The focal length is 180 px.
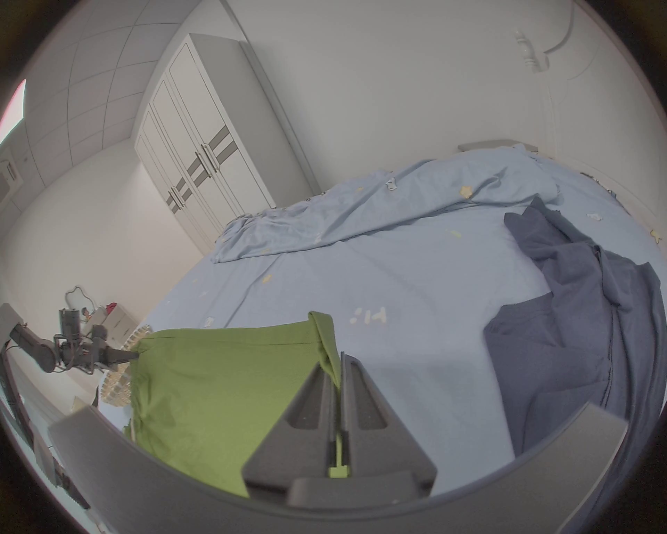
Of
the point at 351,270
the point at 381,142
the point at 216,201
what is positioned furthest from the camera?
the point at 216,201

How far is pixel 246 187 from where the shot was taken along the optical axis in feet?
3.691

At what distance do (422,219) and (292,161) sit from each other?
131.8 centimetres

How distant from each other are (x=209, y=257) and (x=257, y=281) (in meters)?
0.763

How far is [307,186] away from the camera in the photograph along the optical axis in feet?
4.890

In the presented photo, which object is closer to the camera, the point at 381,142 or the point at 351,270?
the point at 351,270

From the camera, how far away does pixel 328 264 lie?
38.5 centimetres

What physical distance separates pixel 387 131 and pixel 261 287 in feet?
4.257

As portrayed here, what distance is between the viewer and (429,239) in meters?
0.316

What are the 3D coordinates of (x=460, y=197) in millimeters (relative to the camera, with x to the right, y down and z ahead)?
(297, -160, 344)

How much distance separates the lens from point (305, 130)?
3.938 feet

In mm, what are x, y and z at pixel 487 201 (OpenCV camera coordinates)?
(351, -146, 311)

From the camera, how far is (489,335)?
146 millimetres

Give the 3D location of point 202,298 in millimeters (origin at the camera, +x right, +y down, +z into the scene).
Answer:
(-455, 110, 539)

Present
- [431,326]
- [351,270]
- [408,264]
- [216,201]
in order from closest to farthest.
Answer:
1. [431,326]
2. [408,264]
3. [351,270]
4. [216,201]

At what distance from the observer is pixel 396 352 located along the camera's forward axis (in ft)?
0.614

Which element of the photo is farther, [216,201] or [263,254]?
[216,201]

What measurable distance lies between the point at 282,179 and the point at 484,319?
1.377 meters

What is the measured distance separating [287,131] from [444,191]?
1.406m

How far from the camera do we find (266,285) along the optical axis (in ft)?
1.384

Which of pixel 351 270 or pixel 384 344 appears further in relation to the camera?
pixel 351 270

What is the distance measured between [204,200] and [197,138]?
547mm

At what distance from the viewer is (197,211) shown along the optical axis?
4.776 ft
